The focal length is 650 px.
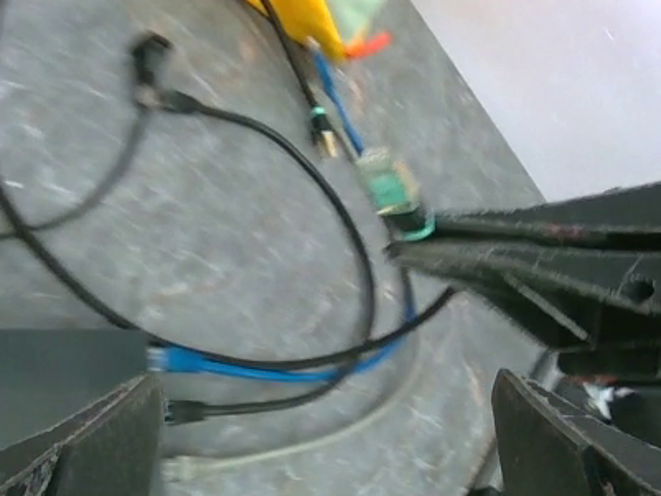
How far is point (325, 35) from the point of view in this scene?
0.520m

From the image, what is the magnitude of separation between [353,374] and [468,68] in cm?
43.4

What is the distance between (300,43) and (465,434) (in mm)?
348

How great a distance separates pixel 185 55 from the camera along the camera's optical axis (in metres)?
0.472

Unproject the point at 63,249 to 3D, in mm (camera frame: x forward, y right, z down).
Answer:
(357, -147, 1)

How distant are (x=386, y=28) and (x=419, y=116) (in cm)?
9.7

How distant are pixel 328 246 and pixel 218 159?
0.336ft

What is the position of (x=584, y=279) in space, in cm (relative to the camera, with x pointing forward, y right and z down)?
(19.5, 7.7, 1.0)

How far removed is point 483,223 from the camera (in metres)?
0.212

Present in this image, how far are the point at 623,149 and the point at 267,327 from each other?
46.9 centimetres

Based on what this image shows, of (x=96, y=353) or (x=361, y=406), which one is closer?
(x=96, y=353)

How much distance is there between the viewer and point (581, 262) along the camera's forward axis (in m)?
0.197

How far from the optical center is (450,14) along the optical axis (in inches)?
28.66

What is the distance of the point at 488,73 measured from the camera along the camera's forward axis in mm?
732

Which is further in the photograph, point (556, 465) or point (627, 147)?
point (627, 147)

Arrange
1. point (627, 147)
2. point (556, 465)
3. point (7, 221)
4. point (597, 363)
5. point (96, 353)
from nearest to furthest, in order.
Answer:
point (556, 465) → point (597, 363) → point (96, 353) → point (7, 221) → point (627, 147)

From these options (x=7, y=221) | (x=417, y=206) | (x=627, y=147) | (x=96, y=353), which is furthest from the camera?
(x=627, y=147)

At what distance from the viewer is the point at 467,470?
484mm

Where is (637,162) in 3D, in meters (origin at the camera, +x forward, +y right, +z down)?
(0.689, 0.324, -0.090)

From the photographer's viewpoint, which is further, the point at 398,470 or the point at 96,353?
the point at 398,470

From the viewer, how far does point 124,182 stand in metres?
0.399

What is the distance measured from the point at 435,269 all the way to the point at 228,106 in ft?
0.975

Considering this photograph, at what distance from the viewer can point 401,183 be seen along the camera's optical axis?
0.624 ft
